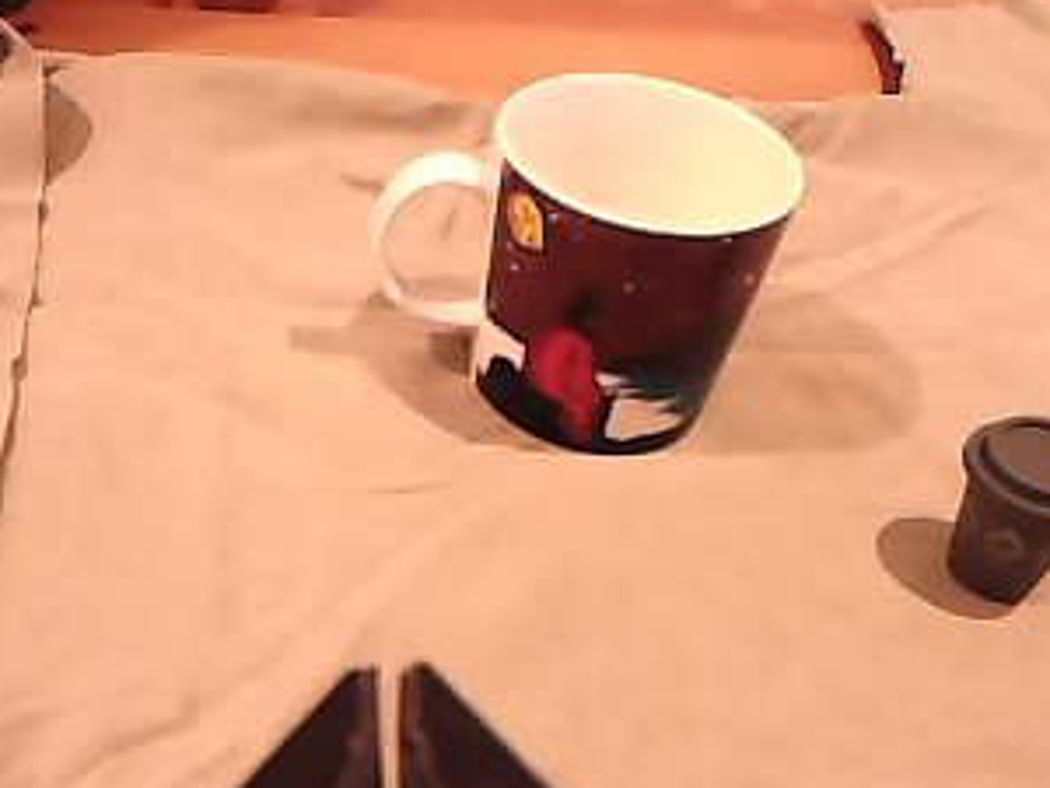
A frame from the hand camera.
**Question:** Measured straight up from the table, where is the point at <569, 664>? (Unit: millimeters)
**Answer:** ~0 millimetres

